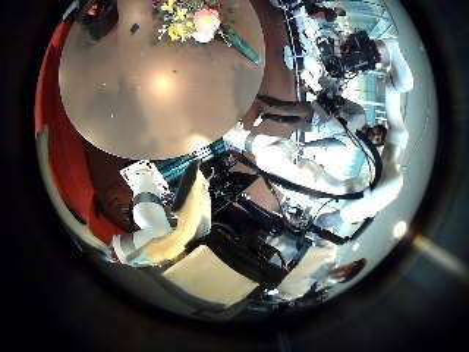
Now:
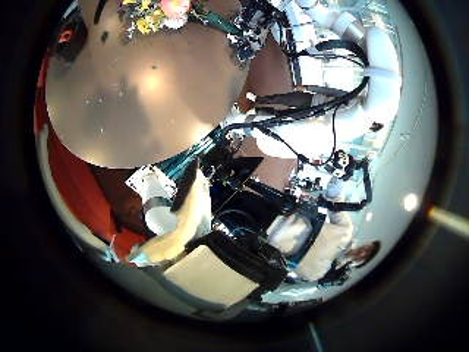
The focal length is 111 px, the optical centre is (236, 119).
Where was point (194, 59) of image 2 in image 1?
[211, 73]
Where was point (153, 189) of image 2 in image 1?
[145, 185]
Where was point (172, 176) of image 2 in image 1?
[166, 177]
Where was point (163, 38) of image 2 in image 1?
[188, 48]
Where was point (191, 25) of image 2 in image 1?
[215, 43]
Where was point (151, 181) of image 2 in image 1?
[145, 176]
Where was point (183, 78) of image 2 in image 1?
[199, 88]
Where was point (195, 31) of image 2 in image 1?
[218, 49]
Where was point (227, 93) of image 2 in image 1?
[235, 109]
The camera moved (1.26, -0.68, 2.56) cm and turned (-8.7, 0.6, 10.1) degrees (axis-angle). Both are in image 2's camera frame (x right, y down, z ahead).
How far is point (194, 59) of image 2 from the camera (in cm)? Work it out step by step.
Same point in image 1: (211, 73)
Lens distortion: too large to triangulate
Estimated depth ≈ 32.0 cm
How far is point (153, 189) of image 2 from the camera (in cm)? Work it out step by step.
Same point in image 1: (145, 185)
Lens distortion: too large to triangulate
Estimated depth ≈ 25.3 cm
